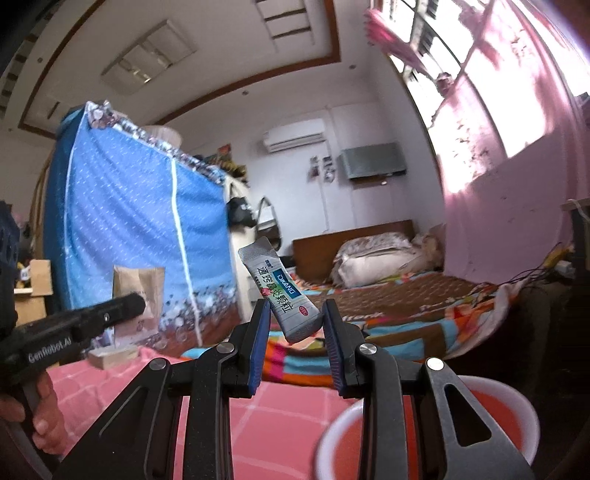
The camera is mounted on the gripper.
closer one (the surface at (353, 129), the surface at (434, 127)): surface at (434, 127)
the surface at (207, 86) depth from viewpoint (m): 2.55
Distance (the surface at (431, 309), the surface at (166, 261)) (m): 1.36
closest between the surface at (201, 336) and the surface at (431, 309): surface at (431, 309)
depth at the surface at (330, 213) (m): 2.63
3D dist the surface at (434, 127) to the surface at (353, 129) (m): 1.37
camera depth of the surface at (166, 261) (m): 1.15
